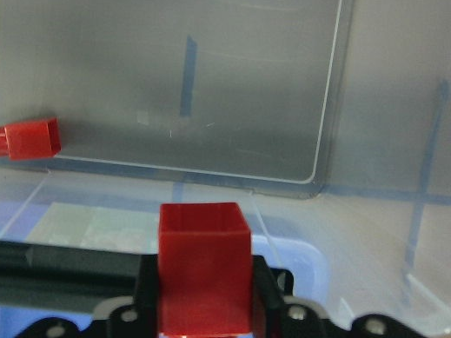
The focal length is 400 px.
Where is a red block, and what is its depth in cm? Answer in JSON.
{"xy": [204, 260], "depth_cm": 14.0}
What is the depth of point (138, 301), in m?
0.12
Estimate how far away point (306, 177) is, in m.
0.39
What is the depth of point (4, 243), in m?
0.22
